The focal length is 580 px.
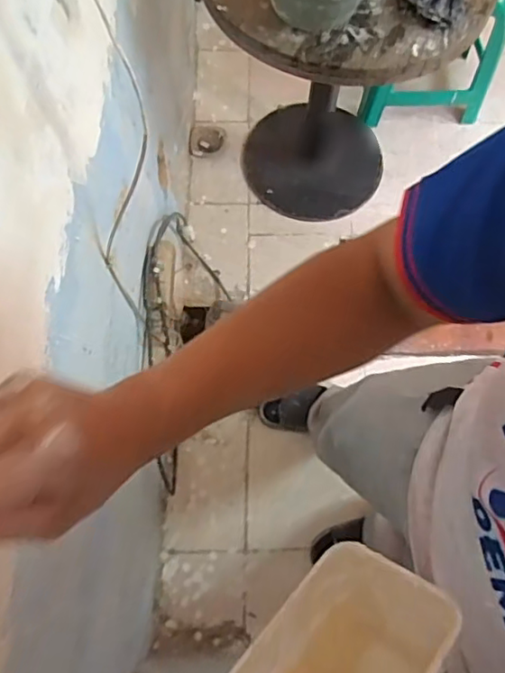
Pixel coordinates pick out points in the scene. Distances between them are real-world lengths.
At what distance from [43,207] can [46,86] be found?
5.35 inches

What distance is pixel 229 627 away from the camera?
1.364 m

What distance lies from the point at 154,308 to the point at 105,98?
0.434m

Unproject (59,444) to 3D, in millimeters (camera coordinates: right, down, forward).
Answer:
(-100, 51, 326)

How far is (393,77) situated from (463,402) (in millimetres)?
647

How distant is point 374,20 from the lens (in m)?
0.942

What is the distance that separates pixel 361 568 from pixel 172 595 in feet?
3.418

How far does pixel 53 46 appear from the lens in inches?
25.06

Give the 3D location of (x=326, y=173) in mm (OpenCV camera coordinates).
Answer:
(231, -515, 1702)

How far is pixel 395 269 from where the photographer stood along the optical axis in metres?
0.420

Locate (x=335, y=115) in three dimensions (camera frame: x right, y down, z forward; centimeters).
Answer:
(25.8, -69.9, 169.0)

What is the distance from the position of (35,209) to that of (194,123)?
1274 millimetres

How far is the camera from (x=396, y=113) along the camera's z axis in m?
1.674

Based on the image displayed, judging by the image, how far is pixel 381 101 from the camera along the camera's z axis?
1649 millimetres

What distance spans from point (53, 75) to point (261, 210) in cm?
104.5

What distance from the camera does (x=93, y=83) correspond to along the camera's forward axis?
795 millimetres

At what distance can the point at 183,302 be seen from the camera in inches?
62.95

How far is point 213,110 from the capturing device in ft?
5.973
